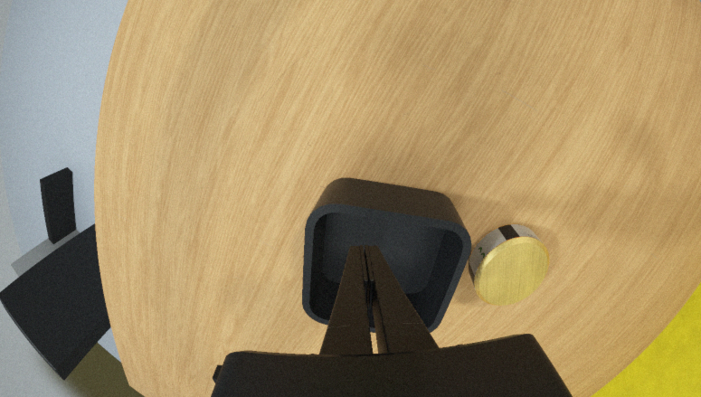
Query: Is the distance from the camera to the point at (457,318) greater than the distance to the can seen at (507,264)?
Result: yes
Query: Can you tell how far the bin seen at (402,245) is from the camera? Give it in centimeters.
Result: 27.4 cm
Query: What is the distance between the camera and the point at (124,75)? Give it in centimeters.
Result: 23.8 cm
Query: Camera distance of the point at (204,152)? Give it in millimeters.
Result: 264 mm
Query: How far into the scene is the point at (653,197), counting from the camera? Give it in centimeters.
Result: 21.4 cm
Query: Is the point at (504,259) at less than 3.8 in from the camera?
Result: no
